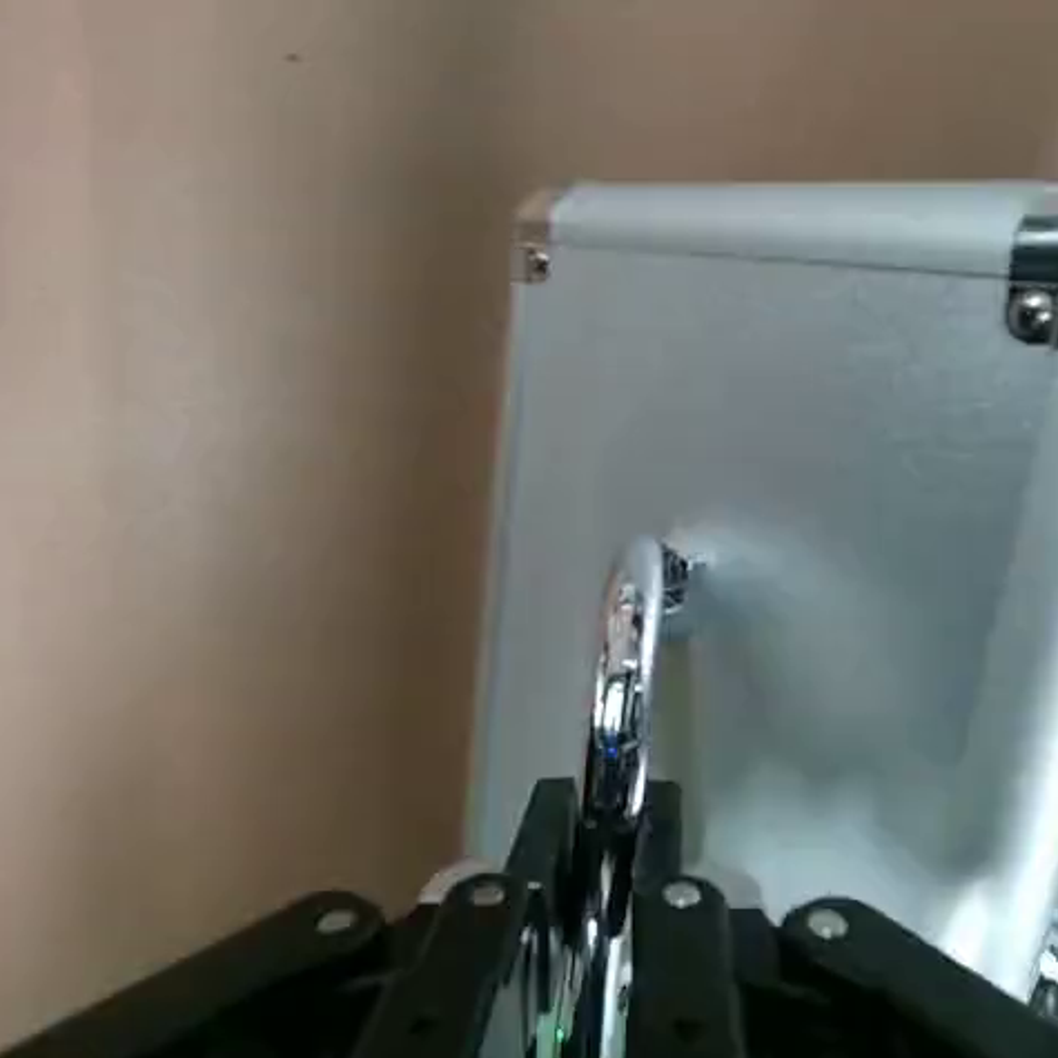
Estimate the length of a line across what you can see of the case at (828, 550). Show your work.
Actual size ≈ 13.9 cm
Opposite edges: (741, 884), (924, 186)
Size in the image = √((924 - 741)² + (884 - 186)²) = 722 px
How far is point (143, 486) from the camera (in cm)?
36.7
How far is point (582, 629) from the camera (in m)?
0.23
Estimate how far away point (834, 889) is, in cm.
16.6
